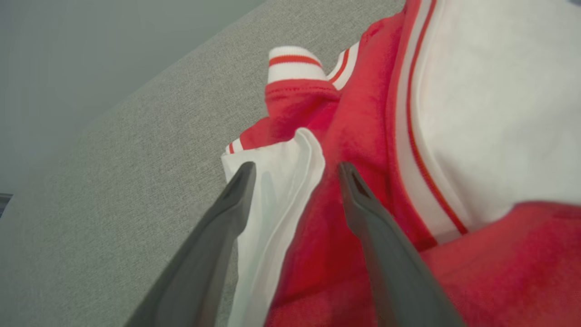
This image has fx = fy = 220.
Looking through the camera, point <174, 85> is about 0.236m away.
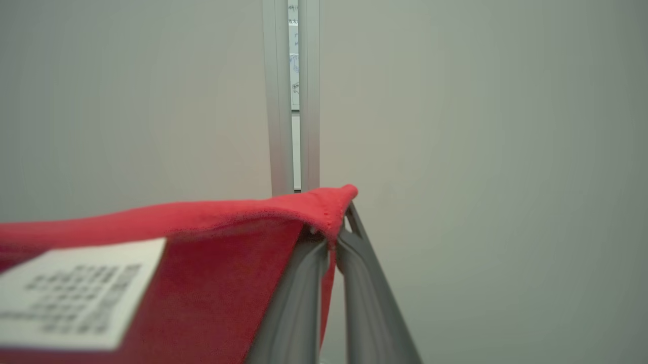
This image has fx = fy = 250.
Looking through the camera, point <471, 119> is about 0.411m away.
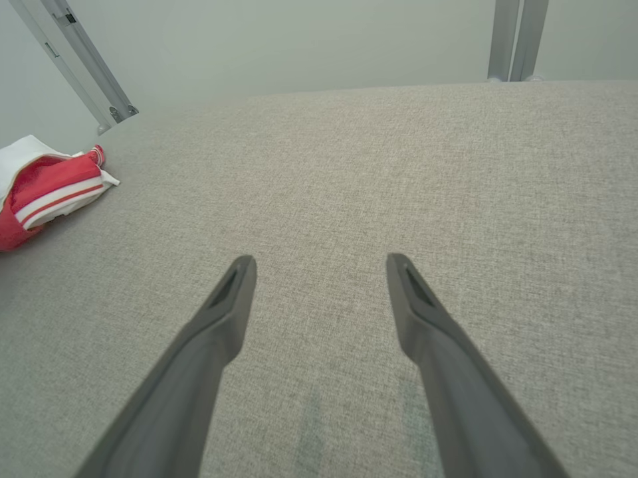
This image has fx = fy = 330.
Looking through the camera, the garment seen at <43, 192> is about 0.313m away.
